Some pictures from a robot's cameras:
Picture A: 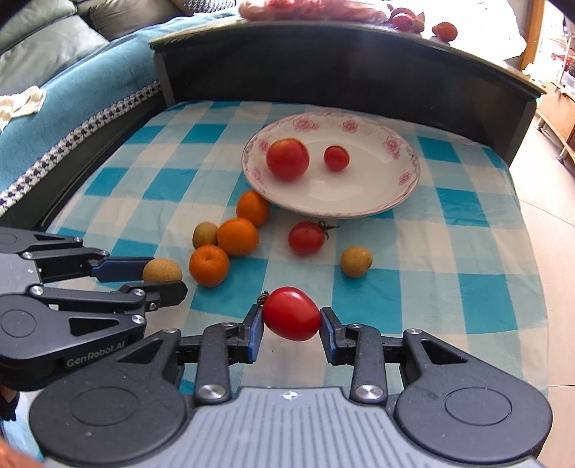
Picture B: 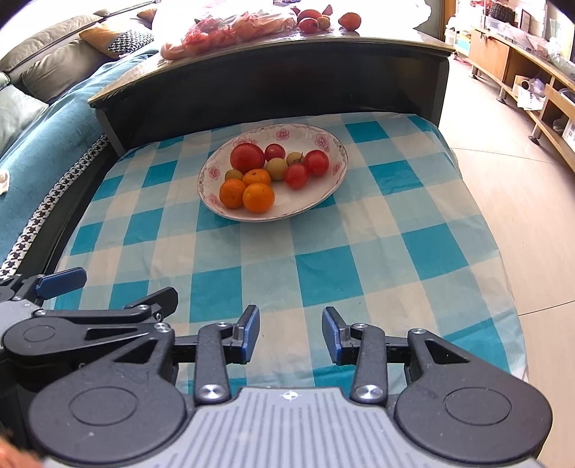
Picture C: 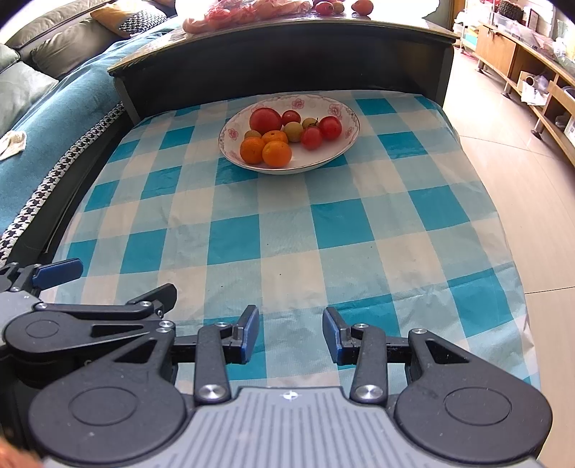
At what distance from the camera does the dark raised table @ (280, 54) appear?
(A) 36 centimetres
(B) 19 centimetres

(A) 36 centimetres

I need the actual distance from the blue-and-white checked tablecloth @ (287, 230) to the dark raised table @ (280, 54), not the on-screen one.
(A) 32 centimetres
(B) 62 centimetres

(A) 32 centimetres

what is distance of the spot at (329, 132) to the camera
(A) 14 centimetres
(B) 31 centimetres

(B) 31 centimetres

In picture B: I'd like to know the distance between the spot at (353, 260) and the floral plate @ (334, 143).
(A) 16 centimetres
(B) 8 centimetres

(A) 16 centimetres

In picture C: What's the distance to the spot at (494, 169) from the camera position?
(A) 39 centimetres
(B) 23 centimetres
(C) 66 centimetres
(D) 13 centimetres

(C) 66 centimetres

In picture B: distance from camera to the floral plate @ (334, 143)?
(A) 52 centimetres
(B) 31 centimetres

(B) 31 centimetres

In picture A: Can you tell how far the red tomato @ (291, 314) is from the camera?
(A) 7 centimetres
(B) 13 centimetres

(B) 13 centimetres

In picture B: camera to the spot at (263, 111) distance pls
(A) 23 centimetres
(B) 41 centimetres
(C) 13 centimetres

(B) 41 centimetres

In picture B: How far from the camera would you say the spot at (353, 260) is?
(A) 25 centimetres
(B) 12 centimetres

(A) 25 centimetres

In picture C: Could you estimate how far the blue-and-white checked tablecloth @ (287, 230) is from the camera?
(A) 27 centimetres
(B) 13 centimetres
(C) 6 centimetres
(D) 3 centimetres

(A) 27 centimetres

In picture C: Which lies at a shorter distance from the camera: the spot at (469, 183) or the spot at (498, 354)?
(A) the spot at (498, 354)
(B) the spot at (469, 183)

(A) the spot at (498, 354)

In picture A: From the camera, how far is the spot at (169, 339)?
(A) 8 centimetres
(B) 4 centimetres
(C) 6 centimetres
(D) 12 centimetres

(A) 8 centimetres

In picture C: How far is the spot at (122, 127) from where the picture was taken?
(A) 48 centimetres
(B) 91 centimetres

(A) 48 centimetres

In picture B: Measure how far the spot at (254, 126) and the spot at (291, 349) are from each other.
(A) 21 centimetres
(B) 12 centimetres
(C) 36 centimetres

(C) 36 centimetres

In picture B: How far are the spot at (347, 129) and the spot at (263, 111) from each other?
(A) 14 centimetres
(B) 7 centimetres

(A) 14 centimetres

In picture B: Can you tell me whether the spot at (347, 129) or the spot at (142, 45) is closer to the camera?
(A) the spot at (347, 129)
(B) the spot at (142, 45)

(A) the spot at (347, 129)

